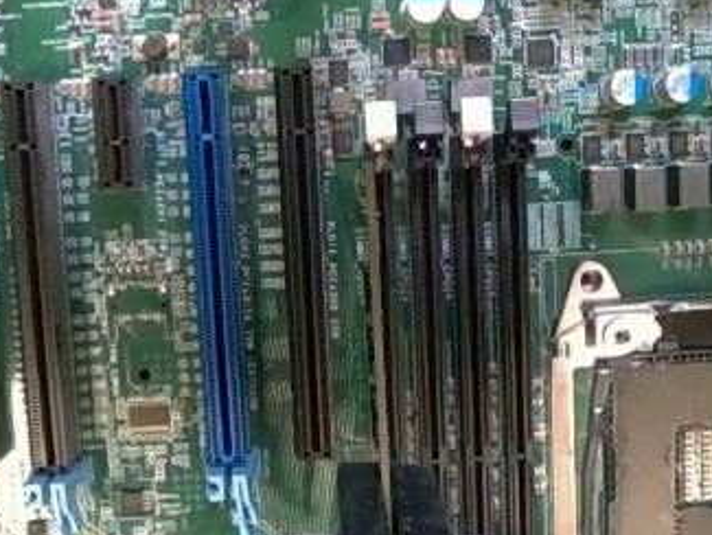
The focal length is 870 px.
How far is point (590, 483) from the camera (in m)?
0.21
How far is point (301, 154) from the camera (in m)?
0.20
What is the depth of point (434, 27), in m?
0.20
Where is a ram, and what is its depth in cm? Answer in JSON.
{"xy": [384, 349], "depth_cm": 20.5}
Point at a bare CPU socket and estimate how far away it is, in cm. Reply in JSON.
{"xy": [704, 448], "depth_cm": 20.9}
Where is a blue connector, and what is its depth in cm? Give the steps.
Pixel: (211, 283)
Edges: (203, 68), (231, 477)
Size in the image = √((231 - 203)² + (477 - 68)²) = 410 px
True size ≈ 9.3 cm
Depth = focal length × true size / size in the image = 870 × 9.3 / 410 = 19.7 cm
